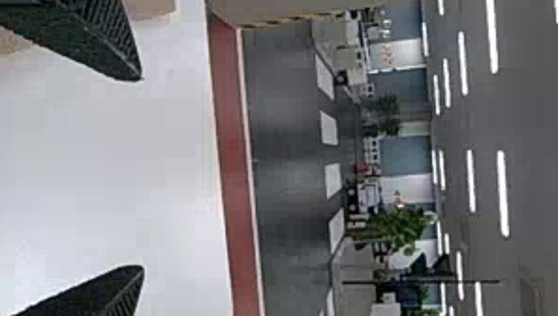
Query: The surface at <534, 187> is how far from the surface at <93, 130>? Answer in m.
Result: about 5.23 m
Query: From where the camera sits, does the surface at <380, 126> lie nearer than the surface at <275, 307>? Answer yes or no.
Result: no
Query: Which of the surface at <474, 269> and the surface at <93, 130> is at the greater distance from the camera?
Result: the surface at <474, 269>
Query: Depth of the surface at <481, 273> from the viewer? Answer in m.
Result: about 7.60 m
Query: Can you see whether the surface at <534, 187> or the surface at <547, 32> is farther from the camera?
Result: the surface at <534, 187>
